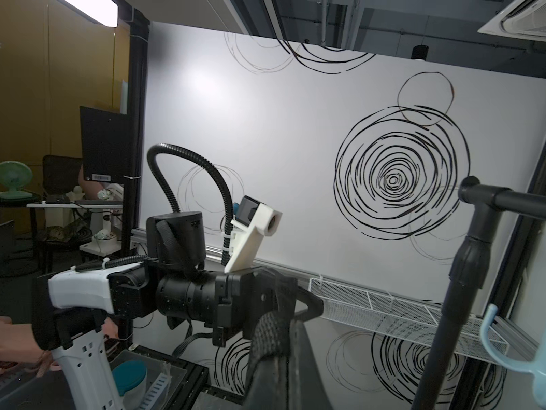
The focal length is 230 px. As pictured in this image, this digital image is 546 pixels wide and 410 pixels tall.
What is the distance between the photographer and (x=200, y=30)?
60.2 cm

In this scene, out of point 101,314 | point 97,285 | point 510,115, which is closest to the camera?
point 97,285

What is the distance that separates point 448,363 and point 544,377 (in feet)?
0.41

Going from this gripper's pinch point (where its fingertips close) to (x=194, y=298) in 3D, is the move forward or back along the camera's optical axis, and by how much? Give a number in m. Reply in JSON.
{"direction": "forward", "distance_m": 0.176}

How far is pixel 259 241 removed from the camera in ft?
0.92

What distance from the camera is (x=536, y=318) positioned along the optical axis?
0.47m

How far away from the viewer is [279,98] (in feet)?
1.92

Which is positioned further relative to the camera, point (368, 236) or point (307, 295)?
point (368, 236)

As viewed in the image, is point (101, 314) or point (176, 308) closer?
point (176, 308)

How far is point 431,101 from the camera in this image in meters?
0.51

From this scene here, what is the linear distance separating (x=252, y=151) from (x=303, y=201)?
18.7cm

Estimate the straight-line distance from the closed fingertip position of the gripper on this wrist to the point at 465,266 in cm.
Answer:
24.9

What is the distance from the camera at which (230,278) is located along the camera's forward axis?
0.23m

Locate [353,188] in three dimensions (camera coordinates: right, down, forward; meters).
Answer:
(0.209, -0.039, 0.582)

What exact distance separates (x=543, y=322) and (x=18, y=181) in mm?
3291

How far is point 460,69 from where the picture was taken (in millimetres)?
491

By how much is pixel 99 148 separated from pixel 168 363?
686mm

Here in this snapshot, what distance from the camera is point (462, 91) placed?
49.7 centimetres

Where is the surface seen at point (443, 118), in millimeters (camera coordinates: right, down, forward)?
(403, -189, 513)

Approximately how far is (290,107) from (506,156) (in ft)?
1.71

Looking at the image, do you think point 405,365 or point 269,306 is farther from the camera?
point 405,365

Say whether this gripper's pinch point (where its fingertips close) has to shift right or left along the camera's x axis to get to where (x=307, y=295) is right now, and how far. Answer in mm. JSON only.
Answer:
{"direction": "right", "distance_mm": 30}

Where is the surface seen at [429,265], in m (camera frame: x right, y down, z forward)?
(0.410, 0.149, 0.573)

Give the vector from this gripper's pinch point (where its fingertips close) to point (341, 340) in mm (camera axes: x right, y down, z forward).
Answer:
(195, 319, 563)

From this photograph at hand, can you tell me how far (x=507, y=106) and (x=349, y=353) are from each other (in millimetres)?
709

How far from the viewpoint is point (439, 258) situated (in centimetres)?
56.4

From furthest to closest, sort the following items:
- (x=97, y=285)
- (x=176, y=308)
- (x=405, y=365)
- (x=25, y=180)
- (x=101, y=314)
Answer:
(x=25, y=180), (x=405, y=365), (x=101, y=314), (x=97, y=285), (x=176, y=308)
